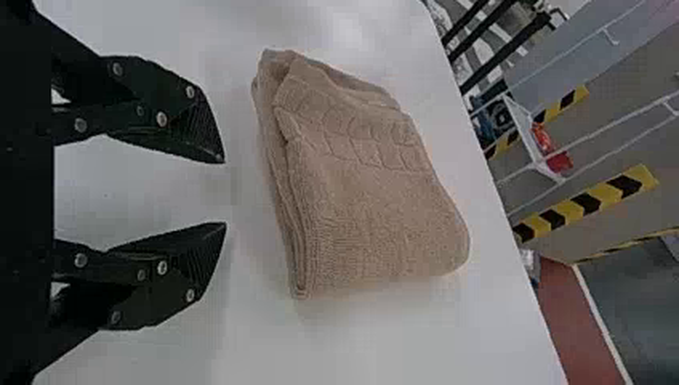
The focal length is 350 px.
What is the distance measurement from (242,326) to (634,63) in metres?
2.441

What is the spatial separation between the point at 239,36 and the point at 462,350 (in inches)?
14.92

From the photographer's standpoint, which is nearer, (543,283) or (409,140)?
(409,140)

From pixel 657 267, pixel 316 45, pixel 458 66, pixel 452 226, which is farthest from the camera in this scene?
pixel 657 267

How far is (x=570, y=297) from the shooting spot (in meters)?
2.363

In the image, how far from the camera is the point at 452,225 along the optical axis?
1.140ft

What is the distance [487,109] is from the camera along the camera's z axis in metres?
2.625

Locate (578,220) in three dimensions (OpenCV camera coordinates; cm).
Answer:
(136.0, 17.1, 200.4)

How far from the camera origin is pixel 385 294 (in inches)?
11.54

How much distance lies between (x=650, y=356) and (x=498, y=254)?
3.331 metres

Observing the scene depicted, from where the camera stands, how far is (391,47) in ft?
1.872

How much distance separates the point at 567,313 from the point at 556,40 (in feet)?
5.863

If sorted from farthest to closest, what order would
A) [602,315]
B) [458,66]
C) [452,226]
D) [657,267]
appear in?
[657,267], [458,66], [602,315], [452,226]

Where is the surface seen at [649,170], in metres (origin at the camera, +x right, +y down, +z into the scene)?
(1.488, -0.099, 1.683)

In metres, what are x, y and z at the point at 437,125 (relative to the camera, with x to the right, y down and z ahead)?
(0.139, -0.097, 0.520)

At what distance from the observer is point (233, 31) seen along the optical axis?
36.5 centimetres

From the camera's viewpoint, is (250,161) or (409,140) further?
(409,140)

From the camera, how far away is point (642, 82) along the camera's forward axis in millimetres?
1801

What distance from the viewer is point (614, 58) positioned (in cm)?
195.4

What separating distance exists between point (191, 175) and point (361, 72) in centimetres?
29.8

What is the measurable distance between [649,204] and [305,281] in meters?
2.352

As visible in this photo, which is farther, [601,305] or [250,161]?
[601,305]

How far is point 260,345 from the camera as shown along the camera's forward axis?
0.710 feet
